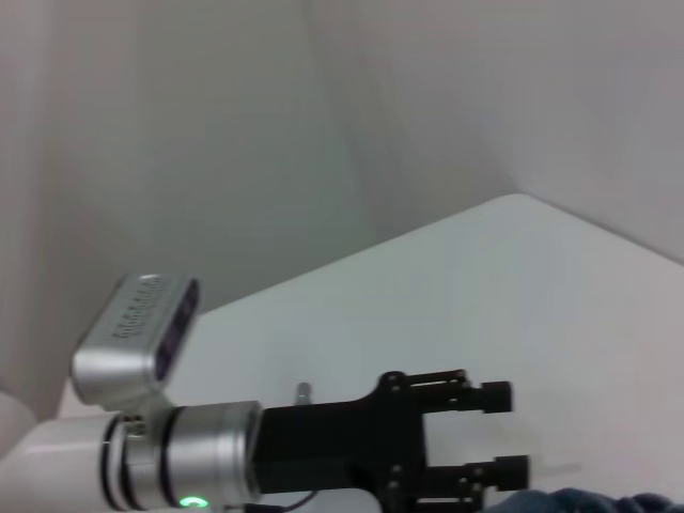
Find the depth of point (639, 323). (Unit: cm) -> 50.6 cm
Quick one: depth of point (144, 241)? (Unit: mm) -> 1570 mm
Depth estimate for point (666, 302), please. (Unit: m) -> 0.518 m
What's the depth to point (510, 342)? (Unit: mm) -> 533 mm
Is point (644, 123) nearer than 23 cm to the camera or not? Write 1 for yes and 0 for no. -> 0
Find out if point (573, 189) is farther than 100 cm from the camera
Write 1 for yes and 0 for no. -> 0
